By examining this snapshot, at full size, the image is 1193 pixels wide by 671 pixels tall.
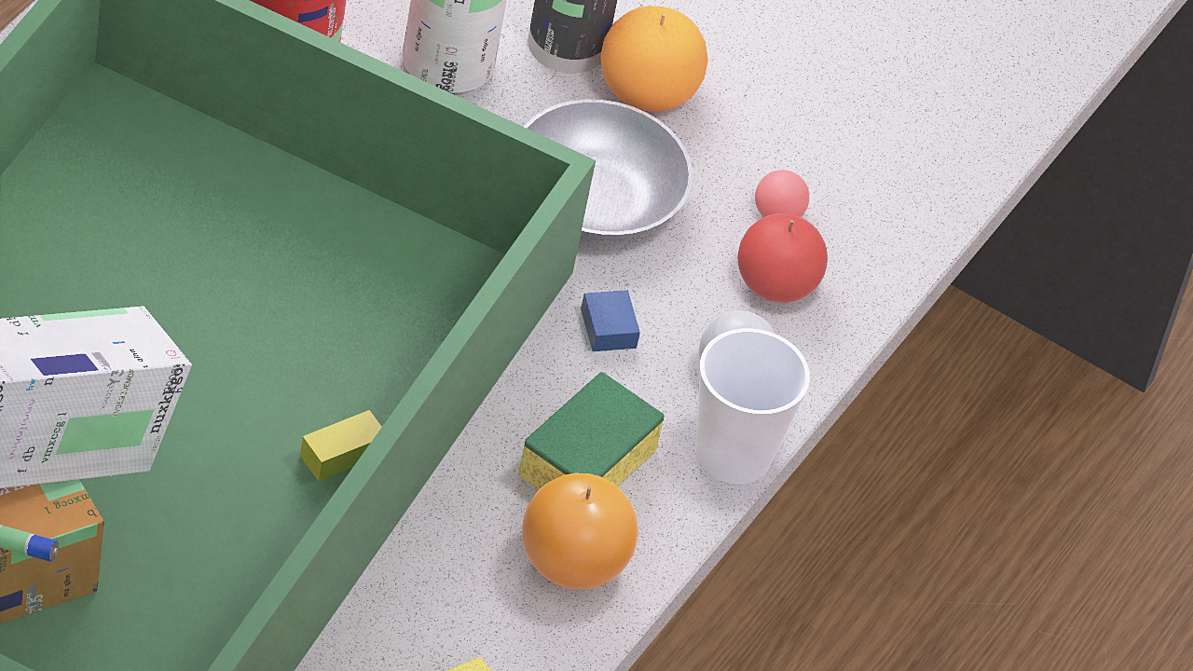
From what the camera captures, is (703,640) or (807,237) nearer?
(807,237)

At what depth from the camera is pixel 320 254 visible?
3.442 m

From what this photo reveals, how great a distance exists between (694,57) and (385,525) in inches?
18.92

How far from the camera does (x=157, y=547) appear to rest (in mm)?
3253

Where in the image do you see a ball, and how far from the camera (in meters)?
(782,194), 3.498 meters

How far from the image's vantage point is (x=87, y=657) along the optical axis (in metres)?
3.186

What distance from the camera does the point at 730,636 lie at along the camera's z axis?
4.207m

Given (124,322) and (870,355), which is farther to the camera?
(870,355)

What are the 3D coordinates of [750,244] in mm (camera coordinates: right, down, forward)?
(110, -65, 3446)

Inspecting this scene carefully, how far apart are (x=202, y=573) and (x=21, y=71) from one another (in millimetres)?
401

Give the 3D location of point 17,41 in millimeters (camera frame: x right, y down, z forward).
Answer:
(-403, -205, 3375)

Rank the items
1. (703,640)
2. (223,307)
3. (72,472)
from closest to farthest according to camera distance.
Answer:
(72,472) → (223,307) → (703,640)

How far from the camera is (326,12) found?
3.489 m

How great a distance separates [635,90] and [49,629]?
0.640 meters

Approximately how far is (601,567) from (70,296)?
1.435 feet

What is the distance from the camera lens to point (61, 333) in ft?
10.310

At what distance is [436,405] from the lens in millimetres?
3254

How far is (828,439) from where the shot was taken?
4368 millimetres

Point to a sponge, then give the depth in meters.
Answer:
(593, 435), 3.322 meters
